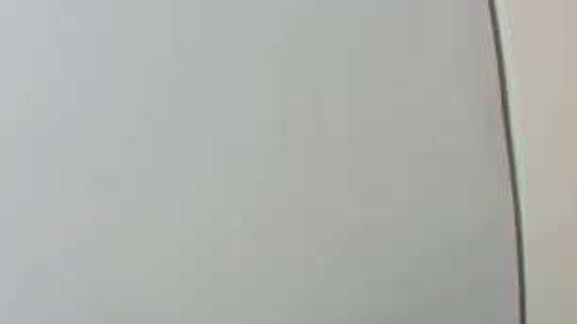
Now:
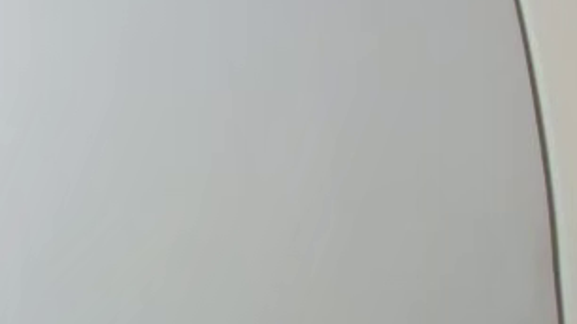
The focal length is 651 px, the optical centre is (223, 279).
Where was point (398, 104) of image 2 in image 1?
out of view
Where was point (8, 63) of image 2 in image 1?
out of view
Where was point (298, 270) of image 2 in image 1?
[240, 110]
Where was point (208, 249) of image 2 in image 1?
[146, 88]
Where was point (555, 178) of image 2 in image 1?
[506, 33]
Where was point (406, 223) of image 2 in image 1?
[352, 67]
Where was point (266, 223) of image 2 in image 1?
[207, 62]
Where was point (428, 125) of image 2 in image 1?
out of view
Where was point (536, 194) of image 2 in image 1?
[487, 50]
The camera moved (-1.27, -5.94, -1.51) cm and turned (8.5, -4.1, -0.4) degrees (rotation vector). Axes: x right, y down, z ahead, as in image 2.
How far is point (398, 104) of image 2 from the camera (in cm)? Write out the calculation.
Match in image 1: out of view, so can't triangulate
Depth ≈ 62.9 cm
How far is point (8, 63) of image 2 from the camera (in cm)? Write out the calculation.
Match in image 1: out of view, so can't triangulate
Depth ≈ 56.8 cm
